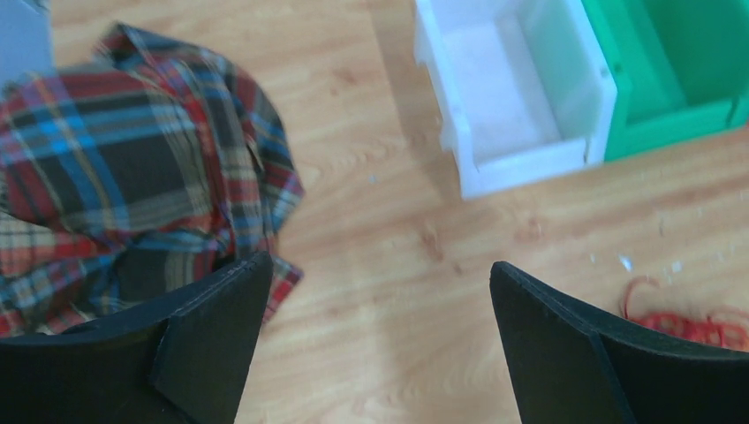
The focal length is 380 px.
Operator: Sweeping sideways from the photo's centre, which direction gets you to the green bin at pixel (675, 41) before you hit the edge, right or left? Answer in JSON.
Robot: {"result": "right"}
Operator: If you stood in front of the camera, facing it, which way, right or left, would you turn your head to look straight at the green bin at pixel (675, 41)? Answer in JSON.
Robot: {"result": "left"}
